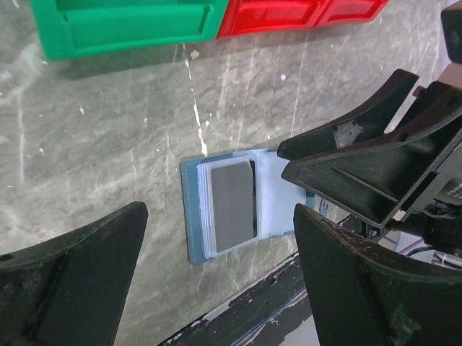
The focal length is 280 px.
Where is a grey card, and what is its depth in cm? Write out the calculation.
Pixel: (233, 182)
Edge pixels: (231, 165), (237, 244)
Span in pixels = √((237 - 231)² + (244 - 165)²) = 79 px
Actual span ≈ 8.4 cm
Depth = focal length · actual span / span in pixels = 280 · 8.4 / 79 = 29.8 cm
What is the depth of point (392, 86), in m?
0.23
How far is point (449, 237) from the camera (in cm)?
41.3
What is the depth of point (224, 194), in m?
0.28
